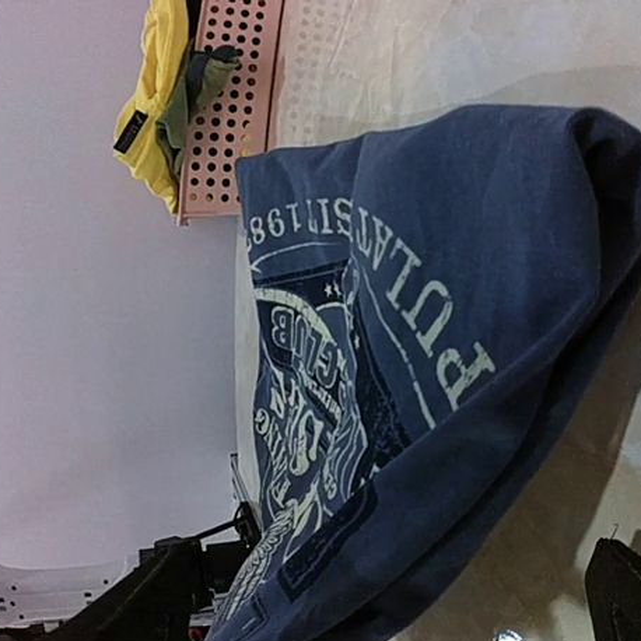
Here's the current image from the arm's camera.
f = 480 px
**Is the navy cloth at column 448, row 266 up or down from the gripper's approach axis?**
In the gripper's frame, pointing straight at the navy cloth at column 448, row 266 requires the gripper to move up.

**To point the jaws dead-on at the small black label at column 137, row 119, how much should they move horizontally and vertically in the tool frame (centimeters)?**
You'd move 20.8 cm to the left and 11.0 cm up.

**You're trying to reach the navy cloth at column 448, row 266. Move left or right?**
Confirmed: right.

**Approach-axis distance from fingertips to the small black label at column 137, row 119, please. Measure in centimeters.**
Close to 32.2 cm.

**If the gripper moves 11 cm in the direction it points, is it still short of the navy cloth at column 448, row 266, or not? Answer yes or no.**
No.

